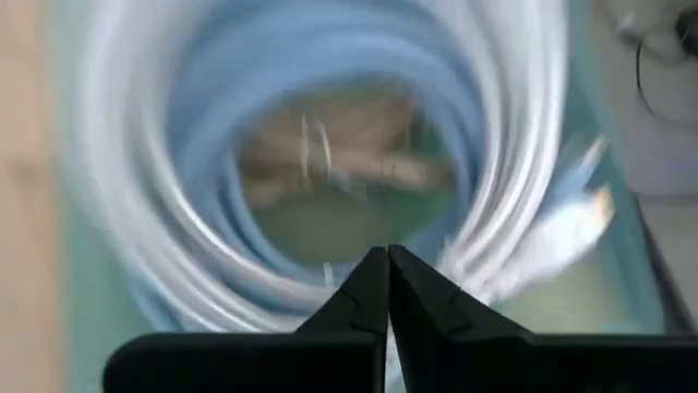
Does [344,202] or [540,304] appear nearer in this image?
[344,202]

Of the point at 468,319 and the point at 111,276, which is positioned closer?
the point at 468,319

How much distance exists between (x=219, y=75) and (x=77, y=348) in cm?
11.5

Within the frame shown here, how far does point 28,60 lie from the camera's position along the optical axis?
5.55 inches

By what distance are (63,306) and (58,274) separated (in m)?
0.012

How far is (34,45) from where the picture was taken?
0.467ft

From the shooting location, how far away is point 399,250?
0.326ft

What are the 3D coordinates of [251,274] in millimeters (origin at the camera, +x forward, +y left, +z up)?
(122, 34, -26)

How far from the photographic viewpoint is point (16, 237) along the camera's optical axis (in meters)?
0.132

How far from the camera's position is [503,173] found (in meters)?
0.129

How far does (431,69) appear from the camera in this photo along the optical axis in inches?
5.29

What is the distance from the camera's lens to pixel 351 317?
0.062 metres

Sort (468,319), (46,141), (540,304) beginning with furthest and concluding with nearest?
(540,304) → (46,141) → (468,319)

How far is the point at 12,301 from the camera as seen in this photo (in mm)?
129

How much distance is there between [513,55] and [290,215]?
0.107 m

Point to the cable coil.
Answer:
[325,289]

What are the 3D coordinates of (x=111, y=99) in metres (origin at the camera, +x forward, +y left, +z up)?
(0.117, 0.080, 0.033)

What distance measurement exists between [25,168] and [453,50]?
0.565 feet
